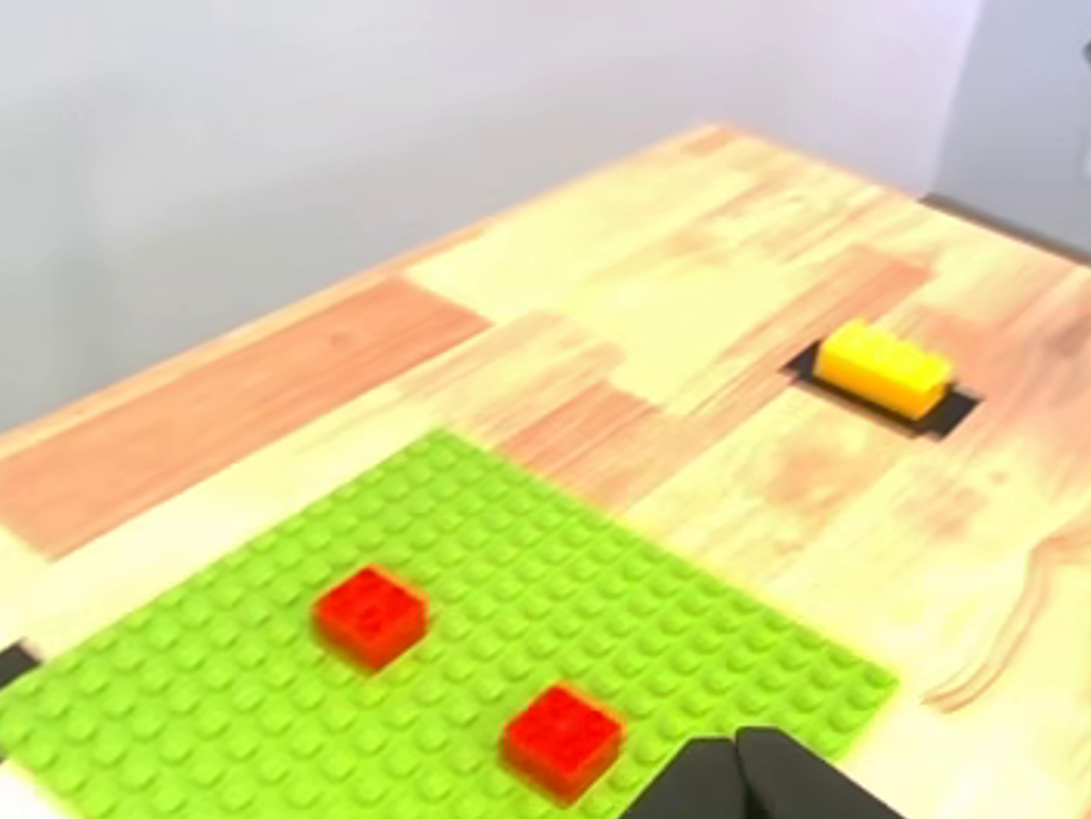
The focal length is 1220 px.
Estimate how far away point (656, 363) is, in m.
0.671
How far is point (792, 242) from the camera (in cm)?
80.9
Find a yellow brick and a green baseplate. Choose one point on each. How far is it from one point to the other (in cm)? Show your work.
Yellow brick: at (870, 363), depth: about 65.7 cm
Green baseplate: at (335, 811), depth: about 41.6 cm
Offset across the image: about 30.2 cm
Depth offset = 65.7 - 41.6 = 24.1 cm
Distance = sqrt(offset across the image^2 + depth offset^2) = sqrt(30.2^2 + 24.1^2) = 38.6 cm
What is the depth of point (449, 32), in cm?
139.2
